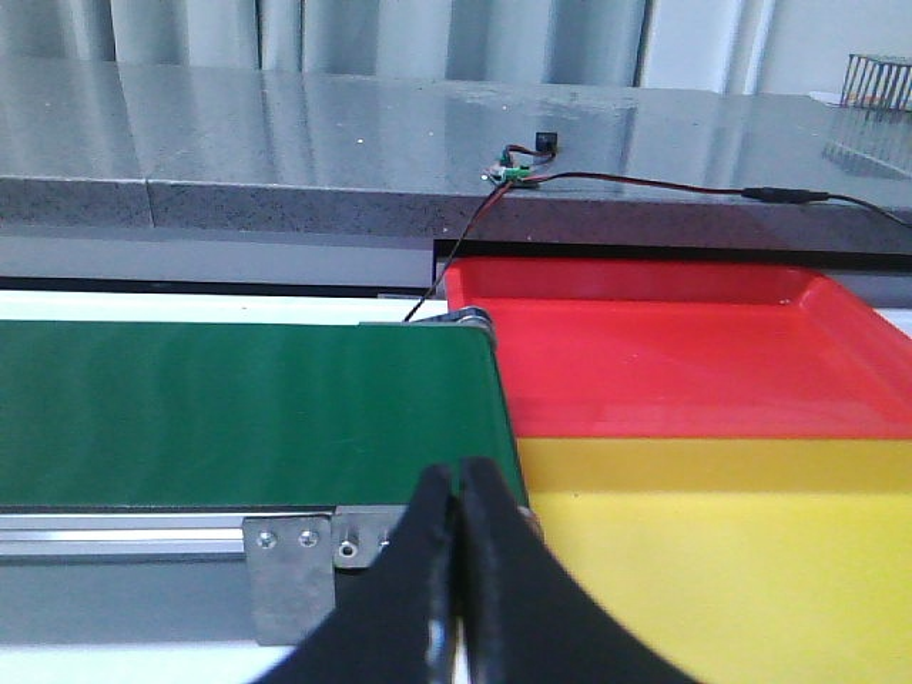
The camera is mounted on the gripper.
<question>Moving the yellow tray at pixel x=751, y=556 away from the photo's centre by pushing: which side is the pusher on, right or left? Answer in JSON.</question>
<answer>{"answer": "left"}</answer>
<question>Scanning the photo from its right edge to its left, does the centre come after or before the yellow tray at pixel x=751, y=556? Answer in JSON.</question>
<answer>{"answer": "after"}</answer>
